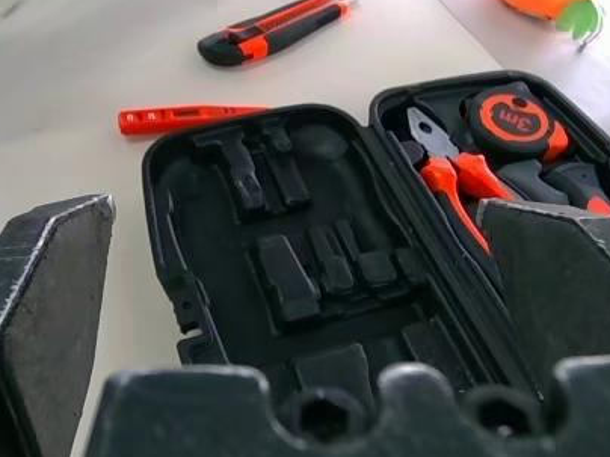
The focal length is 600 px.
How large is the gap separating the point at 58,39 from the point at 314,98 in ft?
0.666

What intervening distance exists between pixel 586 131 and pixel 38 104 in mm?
360

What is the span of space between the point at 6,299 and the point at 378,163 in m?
0.304

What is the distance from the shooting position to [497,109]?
39.2 centimetres

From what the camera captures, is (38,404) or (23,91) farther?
(23,91)

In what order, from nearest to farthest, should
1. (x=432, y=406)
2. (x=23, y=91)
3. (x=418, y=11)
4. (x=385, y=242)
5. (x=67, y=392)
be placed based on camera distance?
(x=432, y=406), (x=67, y=392), (x=385, y=242), (x=23, y=91), (x=418, y=11)

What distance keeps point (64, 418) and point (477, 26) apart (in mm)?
487

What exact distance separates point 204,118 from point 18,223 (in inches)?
12.21

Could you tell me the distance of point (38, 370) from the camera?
0.064 meters

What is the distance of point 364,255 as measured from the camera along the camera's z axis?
1.041 ft

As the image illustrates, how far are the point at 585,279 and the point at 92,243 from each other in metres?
0.067

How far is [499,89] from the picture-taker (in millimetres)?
403

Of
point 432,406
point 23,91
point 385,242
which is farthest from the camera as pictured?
point 23,91

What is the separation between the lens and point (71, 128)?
379 mm

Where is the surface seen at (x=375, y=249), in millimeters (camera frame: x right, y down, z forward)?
(38, 11, 329)

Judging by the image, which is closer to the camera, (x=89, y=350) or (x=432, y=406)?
(x=432, y=406)

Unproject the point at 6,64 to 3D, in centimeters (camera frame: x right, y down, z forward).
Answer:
(-21.8, -12.0, 41.5)

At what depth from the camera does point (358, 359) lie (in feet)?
0.924

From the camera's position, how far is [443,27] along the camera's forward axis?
18.86 inches

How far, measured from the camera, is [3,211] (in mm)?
333

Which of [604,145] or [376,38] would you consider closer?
[604,145]

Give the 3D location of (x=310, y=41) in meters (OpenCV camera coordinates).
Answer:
(0.004, -0.144, 0.455)

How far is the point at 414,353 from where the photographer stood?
0.297 meters
